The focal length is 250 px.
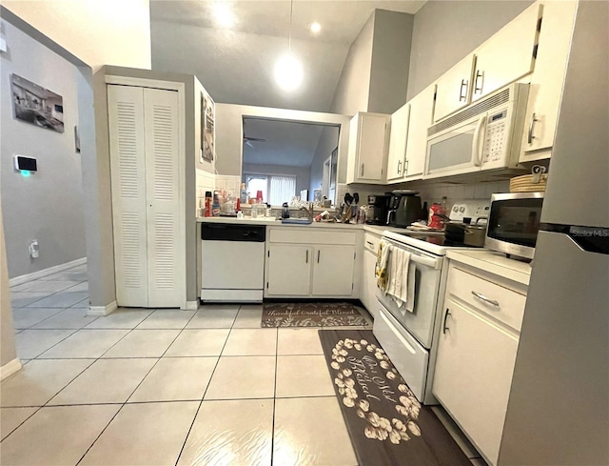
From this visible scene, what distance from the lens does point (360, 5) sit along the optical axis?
2.74m

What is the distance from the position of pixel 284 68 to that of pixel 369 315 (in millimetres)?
3473

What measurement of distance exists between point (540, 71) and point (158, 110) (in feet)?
8.43

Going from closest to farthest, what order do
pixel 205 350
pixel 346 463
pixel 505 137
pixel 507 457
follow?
1. pixel 507 457
2. pixel 346 463
3. pixel 505 137
4. pixel 205 350

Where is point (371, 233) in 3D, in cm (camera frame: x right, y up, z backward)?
(65, -1, -247)

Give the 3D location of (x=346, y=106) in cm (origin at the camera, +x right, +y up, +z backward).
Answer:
(62, 185, -371)

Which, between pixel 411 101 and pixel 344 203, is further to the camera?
pixel 344 203

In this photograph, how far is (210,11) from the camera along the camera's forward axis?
9.84 ft

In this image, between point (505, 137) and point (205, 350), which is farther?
point (205, 350)

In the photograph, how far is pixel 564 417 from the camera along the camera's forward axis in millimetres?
624

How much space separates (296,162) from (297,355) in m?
6.43

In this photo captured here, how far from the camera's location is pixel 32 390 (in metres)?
1.39

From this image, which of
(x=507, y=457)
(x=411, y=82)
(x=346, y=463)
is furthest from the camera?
(x=411, y=82)

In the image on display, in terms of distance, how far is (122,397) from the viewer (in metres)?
1.37

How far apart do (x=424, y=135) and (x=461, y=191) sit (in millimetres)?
555

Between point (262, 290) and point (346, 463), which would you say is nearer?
point (346, 463)

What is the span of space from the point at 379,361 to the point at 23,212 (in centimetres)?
406

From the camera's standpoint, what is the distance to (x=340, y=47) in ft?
11.8

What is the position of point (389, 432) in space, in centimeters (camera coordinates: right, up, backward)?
(42, -98, -124)

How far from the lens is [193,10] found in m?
2.97

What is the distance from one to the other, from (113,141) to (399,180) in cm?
260

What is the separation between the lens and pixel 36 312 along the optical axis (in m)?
2.28

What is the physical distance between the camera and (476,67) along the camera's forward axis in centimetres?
153
